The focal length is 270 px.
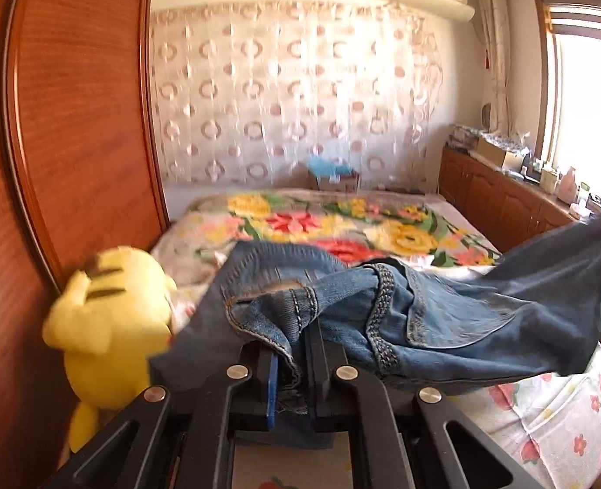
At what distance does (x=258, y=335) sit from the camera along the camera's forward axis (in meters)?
0.090

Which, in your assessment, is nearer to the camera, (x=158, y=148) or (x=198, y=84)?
(x=198, y=84)

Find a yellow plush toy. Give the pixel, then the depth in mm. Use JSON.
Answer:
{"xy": [112, 311], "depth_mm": 376}

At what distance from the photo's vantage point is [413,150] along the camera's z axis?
191.0cm

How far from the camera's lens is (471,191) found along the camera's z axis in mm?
1650

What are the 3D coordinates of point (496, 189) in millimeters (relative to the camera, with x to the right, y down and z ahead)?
(1273, -364, 1389)

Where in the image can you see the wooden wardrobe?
(59, 136)

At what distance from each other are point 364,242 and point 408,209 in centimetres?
45.1

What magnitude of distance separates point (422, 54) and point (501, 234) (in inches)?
55.88

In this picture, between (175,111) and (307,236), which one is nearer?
(307,236)

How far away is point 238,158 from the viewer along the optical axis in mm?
1903

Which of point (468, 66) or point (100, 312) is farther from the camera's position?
point (468, 66)

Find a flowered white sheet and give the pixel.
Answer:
(561, 420)

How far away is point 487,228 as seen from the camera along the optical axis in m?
1.518

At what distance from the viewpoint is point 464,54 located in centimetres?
149.5

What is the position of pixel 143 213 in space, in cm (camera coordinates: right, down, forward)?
(-61.2, -12.5, 92.5)

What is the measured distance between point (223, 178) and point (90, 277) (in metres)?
1.654

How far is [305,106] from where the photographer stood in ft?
5.748

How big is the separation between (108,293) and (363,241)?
0.861 meters

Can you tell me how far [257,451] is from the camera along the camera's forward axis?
18.4cm
